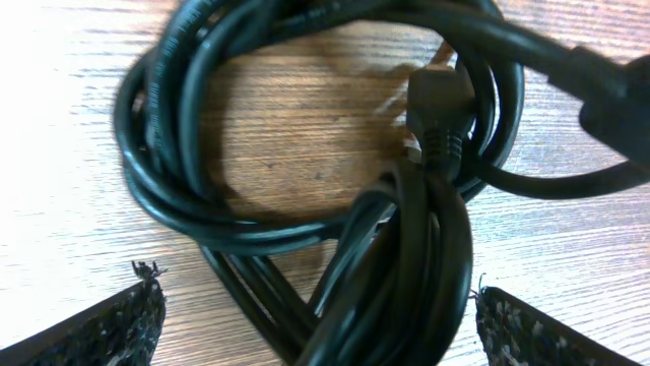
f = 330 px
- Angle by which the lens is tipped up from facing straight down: 23°
